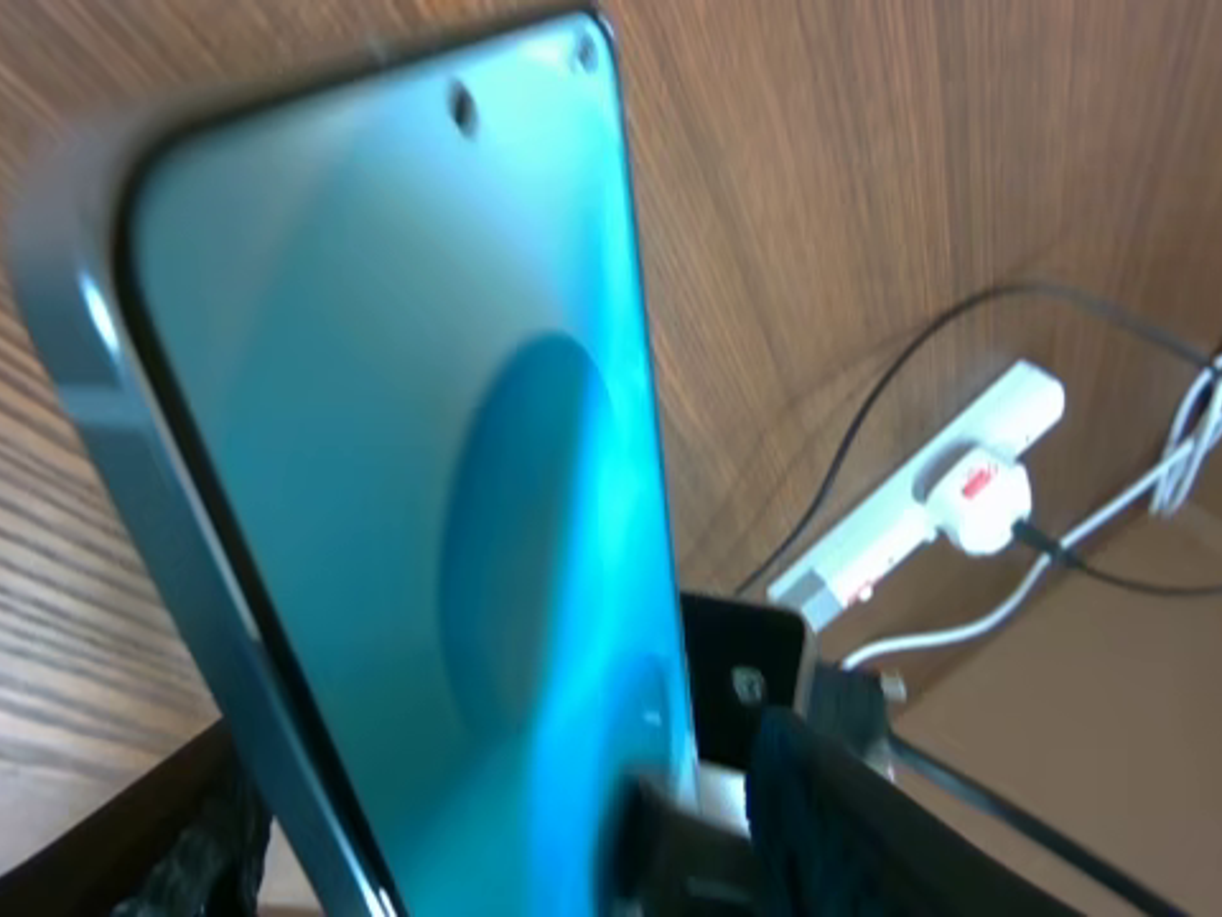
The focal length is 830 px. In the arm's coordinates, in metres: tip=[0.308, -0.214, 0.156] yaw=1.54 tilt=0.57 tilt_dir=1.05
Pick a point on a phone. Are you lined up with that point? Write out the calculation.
Phone: at (327, 268)
Going straight down, the gripper lands at: (188, 209)
Gap right in the picture ≈ -0.009 m, ignoring height (the point only appears right of the landing spot because of the viewpoint)
Gap up in the picture ≈ 0.059 m, ignoring height (the point only appears below the landing spot because of the viewpoint)
Picture right, in the arm's axes = (cos(yaw), sin(yaw)) = (cos(1.54), sin(1.54)) = (0.031, 1.000)
Picture up, in the arm's axes = (-sin(yaw), cos(yaw)) = (-1.000, 0.031)
Move = gap right · picture right + gap up · picture up = -0.009 · (0.031, 1.000) + 0.059 · (-1.000, 0.031) = (-0.059, -0.007) m
Goal = tip + move = (0.308, -0.214) + (-0.059, -0.007) = (0.249, -0.221) m
Distance to move = √((-0.059)² + (-0.007)²) = 0.059 m
Lined up (within 0.02 m)? 0.059 ≥ 0.02, so no
